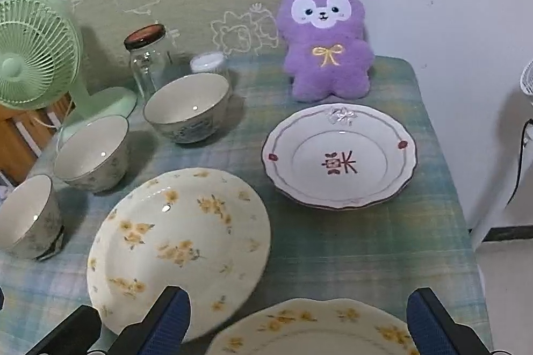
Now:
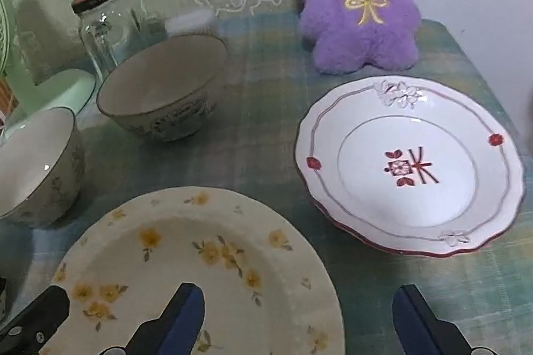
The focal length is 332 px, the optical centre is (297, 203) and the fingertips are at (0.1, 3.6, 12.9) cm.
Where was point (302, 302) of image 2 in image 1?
[250, 228]
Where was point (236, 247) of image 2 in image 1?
[220, 201]
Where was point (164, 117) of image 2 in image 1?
[186, 127]
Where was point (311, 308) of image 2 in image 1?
[254, 230]
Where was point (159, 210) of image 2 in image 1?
[178, 180]
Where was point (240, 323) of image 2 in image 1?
[217, 243]
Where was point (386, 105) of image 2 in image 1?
[331, 123]
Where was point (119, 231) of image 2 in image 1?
[153, 191]
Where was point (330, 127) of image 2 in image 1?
[289, 137]
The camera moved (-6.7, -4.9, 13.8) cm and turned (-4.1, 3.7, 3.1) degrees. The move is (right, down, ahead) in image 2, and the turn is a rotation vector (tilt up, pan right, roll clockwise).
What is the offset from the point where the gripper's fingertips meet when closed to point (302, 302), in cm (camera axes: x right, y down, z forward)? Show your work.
Match in image 1: (250, 228)
Lens distortion: small
Corrected for the turn = (250, 228) rotated by (4.1, -3.7, -3.1) degrees = (229, 207)
Shift in y = 207 − 302 = -95 px
Pixels from centre = 207 − 203 = 4 px
Depth = (focal length × move down − pixels from centre × move ahead) / shift = (332 × (-4.9) − 4 × 13.8) / (-95) = (-1626.8 − 55.2) / (-95) = -1682 / (-95) = 17.7 cm
Right of the camera ≈ 0.3 cm
Down from the camera ≈ 5.5 cm
Offset = (right, down, depth) − fingertips = (0.3, 5.5, 17.7) − (0.1, 3.6, 12.9) = (0.2, 1.9, 4.8) cm
Would the fingertips close on that exact spot? no
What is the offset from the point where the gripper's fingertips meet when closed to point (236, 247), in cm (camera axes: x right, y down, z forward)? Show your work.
Match in image 1: (220, 201)
Lens distortion: small
Corrected for the turn = (220, 201) rotated by (4.1, -3.7, -3.1) degrees = (196, 182)
Shift in y = 182 − 247 = -65 px
Pixels from centre = 182 − 203 = -21 px
Depth = (focal length × move down − pixels from centre × move ahead) / shift = (332 × (-4.9) − (-21) × 13.8) / (-65) = (-1626.8 − (-289.8)) / (-65) = -1337 / (-65) = 20.6 cm
Right of the camera = (x − centre x) × depth / focal length = (236 − 297) × 20.6 / 332 = -3.8 cm
Down from the camera = (y − centre y) × depth / focal length = (247 − 203) × 20.6 / 332 = 2.7 cm
Offset = (right, down, depth) − fingertips = (-3.8, 2.7, 20.6) − (0.1, 3.6, 12.9) = (-3.9, -0.9, 7.7) cm
Would the fingertips close on that exact spot? no
